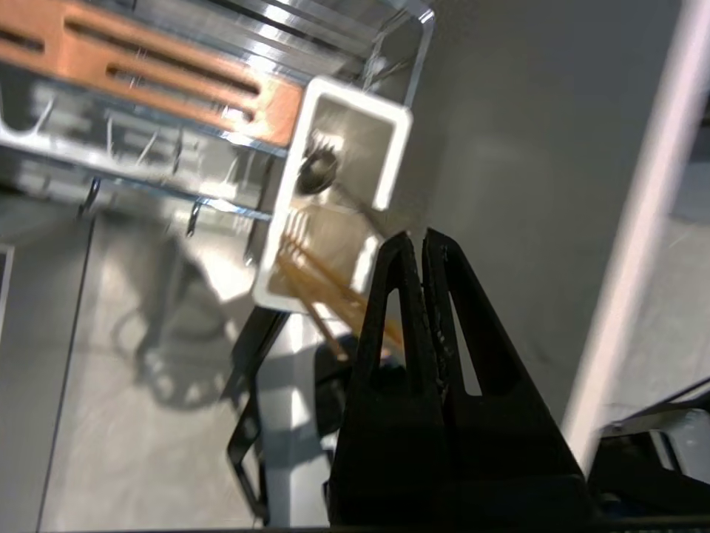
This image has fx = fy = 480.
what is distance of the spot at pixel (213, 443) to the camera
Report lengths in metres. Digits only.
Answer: 0.970
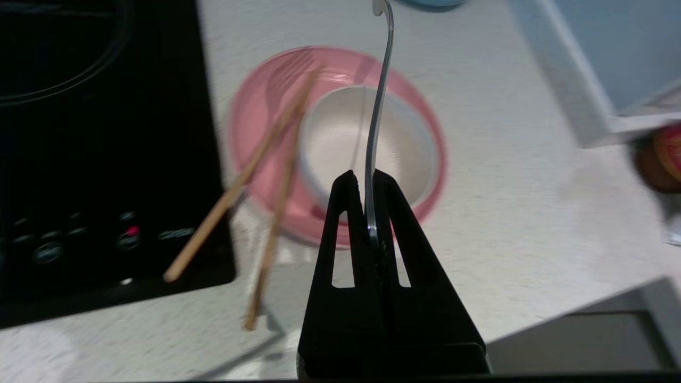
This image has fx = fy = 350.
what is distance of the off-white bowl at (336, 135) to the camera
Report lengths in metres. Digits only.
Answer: 0.313
